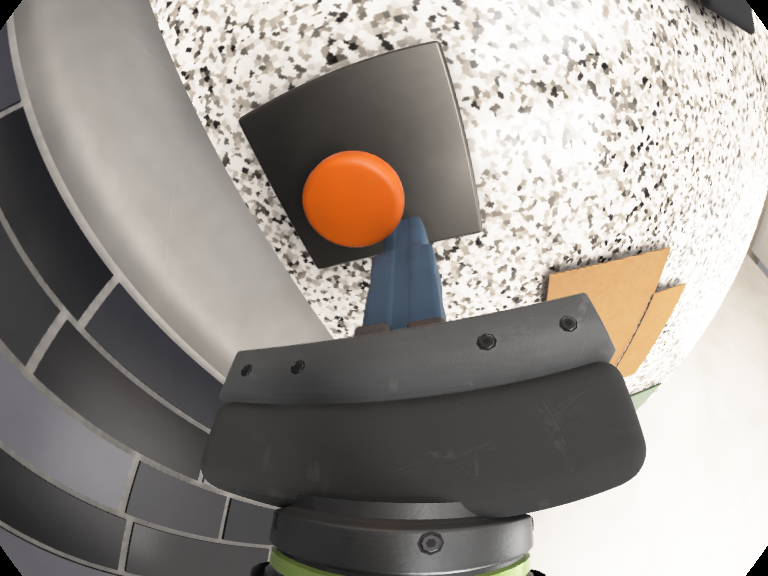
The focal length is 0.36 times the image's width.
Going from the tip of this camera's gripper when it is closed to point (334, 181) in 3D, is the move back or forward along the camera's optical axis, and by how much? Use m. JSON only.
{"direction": "back", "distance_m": 0.047}

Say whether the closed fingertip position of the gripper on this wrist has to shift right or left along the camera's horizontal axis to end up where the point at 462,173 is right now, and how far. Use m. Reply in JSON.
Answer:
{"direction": "right", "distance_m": 0.032}

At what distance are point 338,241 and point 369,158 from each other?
0.040 meters

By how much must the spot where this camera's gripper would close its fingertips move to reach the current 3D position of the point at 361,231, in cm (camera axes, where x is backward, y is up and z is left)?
(3.2, -0.5, 2.3)

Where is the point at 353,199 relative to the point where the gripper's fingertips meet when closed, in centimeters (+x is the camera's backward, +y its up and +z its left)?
(4.2, 0.6, 2.5)

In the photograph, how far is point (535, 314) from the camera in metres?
0.061

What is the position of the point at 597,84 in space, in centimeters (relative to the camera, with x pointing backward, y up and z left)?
(-9.9, 12.1, -12.7)

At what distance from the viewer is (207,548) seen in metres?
0.201

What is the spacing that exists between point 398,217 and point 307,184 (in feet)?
0.133

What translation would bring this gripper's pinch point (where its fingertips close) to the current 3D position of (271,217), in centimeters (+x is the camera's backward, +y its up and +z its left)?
(-3.0, 2.0, 9.2)

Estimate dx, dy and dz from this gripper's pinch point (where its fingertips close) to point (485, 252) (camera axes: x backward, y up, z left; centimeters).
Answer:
(-3.9, -0.4, -6.0)

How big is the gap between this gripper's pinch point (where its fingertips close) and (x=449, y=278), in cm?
7.2

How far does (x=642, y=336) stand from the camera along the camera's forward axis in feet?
0.780

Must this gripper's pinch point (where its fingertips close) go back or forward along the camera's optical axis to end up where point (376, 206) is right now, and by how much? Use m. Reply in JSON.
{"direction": "back", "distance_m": 0.040}

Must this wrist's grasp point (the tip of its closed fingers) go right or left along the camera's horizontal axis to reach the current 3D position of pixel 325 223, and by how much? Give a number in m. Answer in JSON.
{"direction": "left", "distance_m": 0.038}

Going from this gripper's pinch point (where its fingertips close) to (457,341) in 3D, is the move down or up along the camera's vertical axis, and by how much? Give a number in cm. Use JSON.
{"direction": "down", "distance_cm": 4.2}

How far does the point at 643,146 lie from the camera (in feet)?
0.378

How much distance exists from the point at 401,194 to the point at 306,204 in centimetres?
4.0

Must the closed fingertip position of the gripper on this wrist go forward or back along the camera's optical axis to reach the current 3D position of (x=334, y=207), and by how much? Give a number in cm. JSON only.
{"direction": "back", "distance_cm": 3.9}

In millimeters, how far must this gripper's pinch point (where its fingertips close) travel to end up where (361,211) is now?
44
